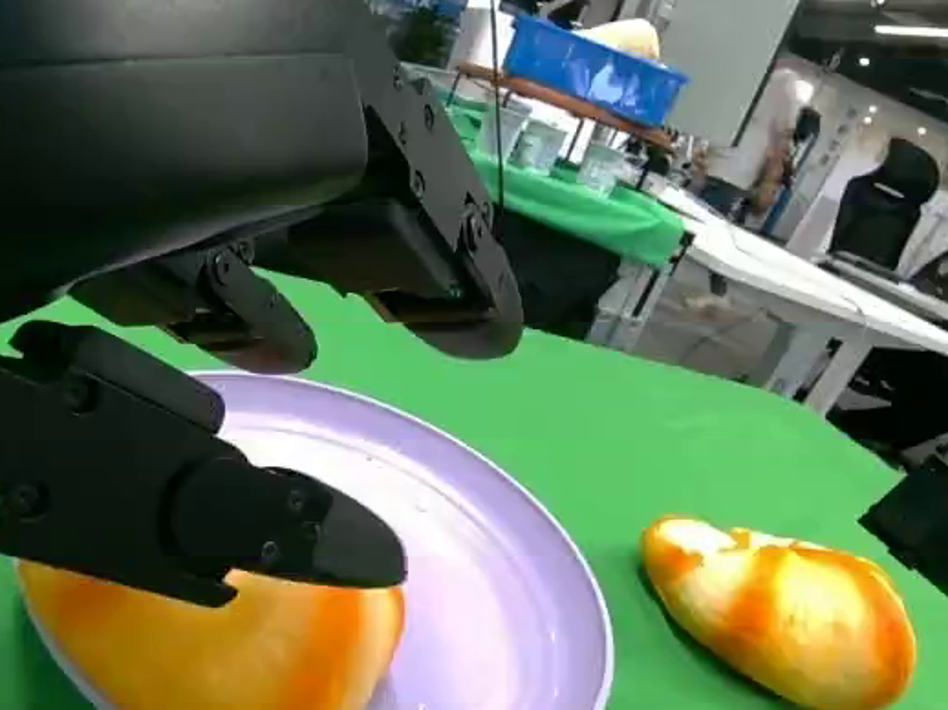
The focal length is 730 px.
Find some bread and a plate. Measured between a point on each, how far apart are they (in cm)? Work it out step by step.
Bread: at (268, 677), depth: about 15.7 cm
Plate: at (491, 696), depth: about 22.7 cm
Offset across the image: about 6.9 cm
Depth offset = 22.7 - 15.7 = 7.0 cm
Straight-line distance = sqrt(offset across the image^2 + depth offset^2) = sqrt(6.9^2 + 7.0^2) = 9.8 cm
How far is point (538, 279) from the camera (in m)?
0.950
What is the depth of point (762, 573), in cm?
26.9
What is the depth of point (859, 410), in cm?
282.2
